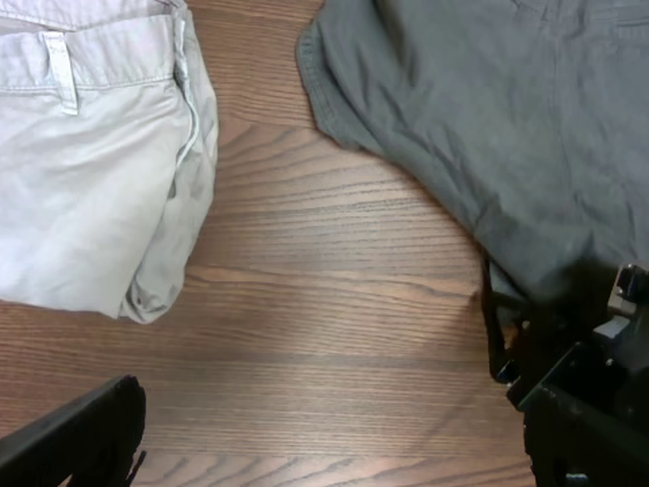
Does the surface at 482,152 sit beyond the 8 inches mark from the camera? Yes.
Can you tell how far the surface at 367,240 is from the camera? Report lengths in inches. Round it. Maybe 15 inches.
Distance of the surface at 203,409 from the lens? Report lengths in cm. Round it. Estimated at 37 centimetres.
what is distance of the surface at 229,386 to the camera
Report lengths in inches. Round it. The camera is 15 inches from the surface at 229,386.
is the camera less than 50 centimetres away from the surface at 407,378 Yes.
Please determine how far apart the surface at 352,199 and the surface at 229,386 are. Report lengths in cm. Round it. roughly 19 centimetres
